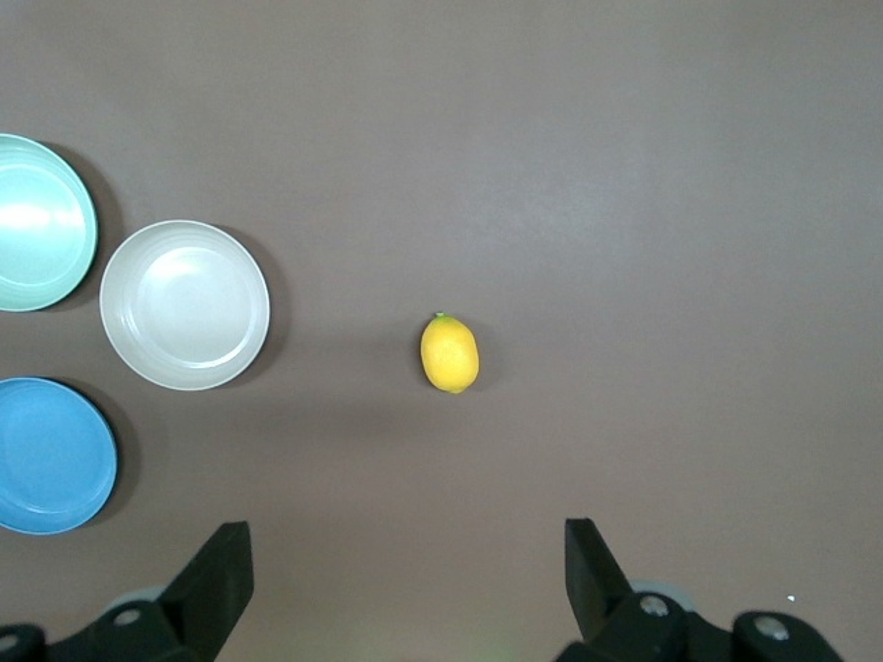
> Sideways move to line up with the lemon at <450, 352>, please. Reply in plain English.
To line the gripper up with the lemon at <450, 352>, it needs to move 2.1 centimetres to the right.
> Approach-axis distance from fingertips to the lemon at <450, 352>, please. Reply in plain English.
In the pointing direction, the distance still to close between the jaws and the lemon at <450, 352> is 41.7 centimetres.
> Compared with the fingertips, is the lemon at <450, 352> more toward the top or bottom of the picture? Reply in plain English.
The lemon at <450, 352> is nearer the top of the picture than the fingertips.
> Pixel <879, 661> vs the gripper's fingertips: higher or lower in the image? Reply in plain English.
In the image, pixel <879, 661> appears lower than the gripper's fingertips.
